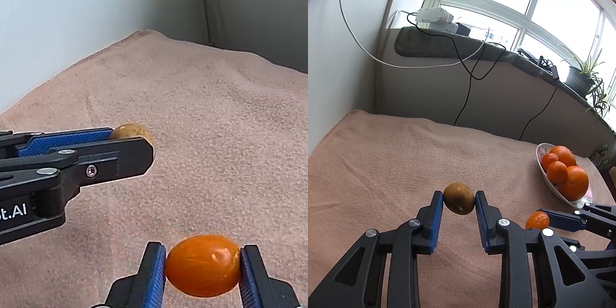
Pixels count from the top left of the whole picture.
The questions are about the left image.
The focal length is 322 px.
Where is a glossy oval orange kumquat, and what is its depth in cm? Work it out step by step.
Location: (203, 266)
Opposite edges: (201, 234), (204, 298)
Apparent span = √((204 − 201)² + (298 − 234)²) = 64 px
Actual span ≈ 2.3 cm
Depth = focal length × actual span ÷ apparent span = 322 × 2.3 ÷ 64 = 11.6 cm
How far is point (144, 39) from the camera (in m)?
0.380
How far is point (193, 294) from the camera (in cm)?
11.2
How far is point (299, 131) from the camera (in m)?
0.232
